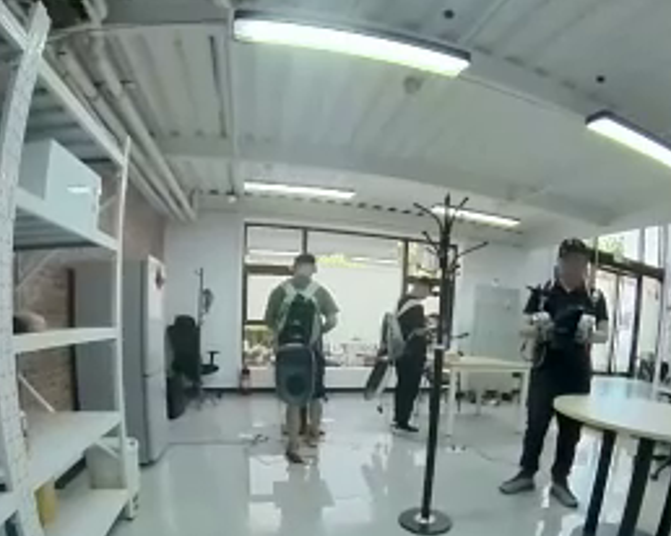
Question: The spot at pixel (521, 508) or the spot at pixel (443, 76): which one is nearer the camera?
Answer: The spot at pixel (521, 508) is nearer the lens.

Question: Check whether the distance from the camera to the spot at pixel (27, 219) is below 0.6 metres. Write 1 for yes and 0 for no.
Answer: 0

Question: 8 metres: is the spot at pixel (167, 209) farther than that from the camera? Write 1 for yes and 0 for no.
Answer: 0

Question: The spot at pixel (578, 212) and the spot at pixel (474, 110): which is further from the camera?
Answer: The spot at pixel (578, 212), I'd say.

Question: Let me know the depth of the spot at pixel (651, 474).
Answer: About 2.29 metres from the camera.

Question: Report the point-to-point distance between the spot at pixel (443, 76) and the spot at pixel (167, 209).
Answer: ~3.73 metres

